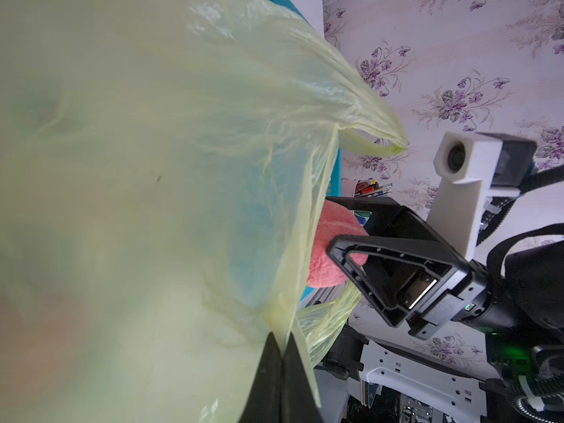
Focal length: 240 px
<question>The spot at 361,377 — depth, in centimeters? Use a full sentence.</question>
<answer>In this image, the depth of the spot at 361,377 is roughly 47.6 cm.</answer>
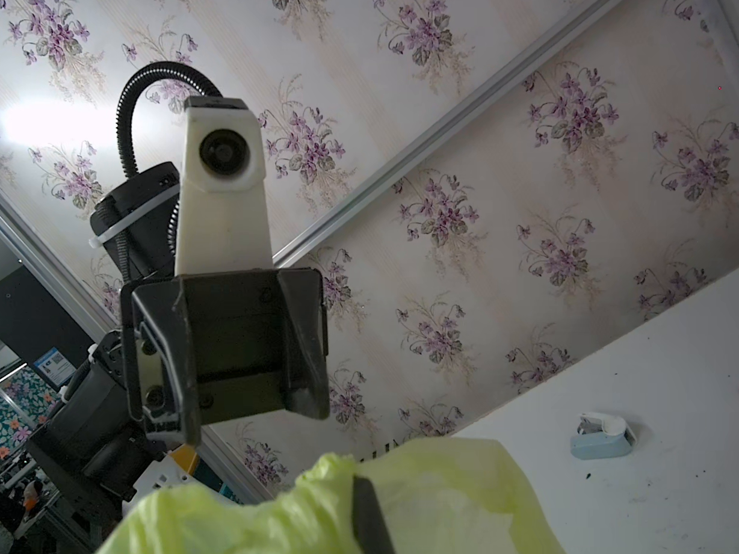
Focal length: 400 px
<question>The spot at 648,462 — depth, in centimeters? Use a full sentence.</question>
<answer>In this image, the depth of the spot at 648,462 is roughly 46.3 cm.</answer>
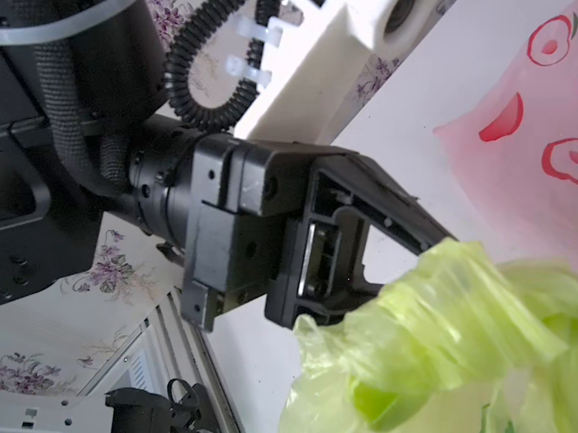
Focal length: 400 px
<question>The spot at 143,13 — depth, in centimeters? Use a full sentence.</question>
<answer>In this image, the depth of the spot at 143,13 is roughly 16.4 cm.</answer>
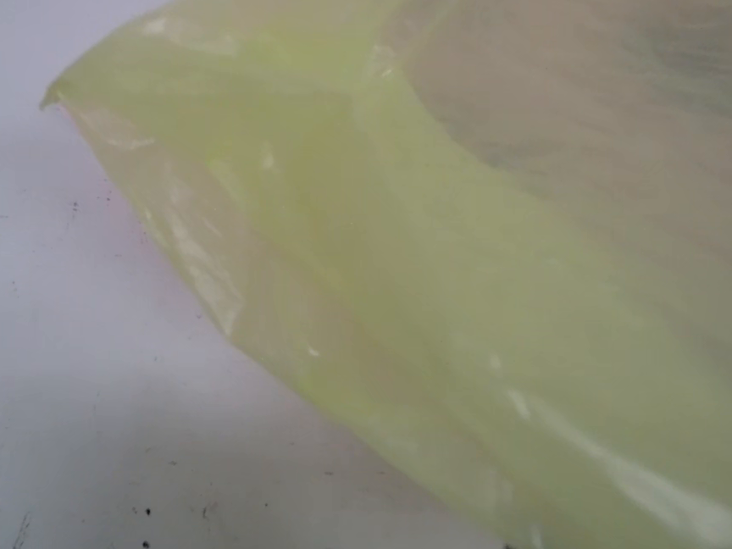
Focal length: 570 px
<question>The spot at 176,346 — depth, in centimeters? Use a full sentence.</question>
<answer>In this image, the depth of the spot at 176,346 is roughly 18.4 cm.</answer>
